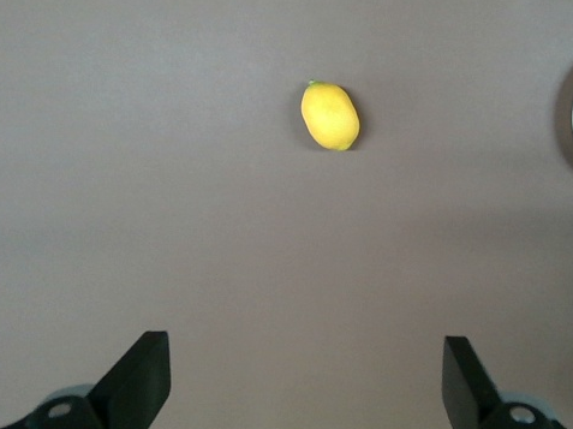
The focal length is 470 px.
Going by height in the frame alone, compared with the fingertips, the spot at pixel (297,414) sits lower.
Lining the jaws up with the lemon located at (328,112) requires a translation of 0.0cm to the right and 11.1cm up.
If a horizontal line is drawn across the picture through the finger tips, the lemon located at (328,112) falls above it.
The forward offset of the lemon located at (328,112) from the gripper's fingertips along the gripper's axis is 39.1cm.
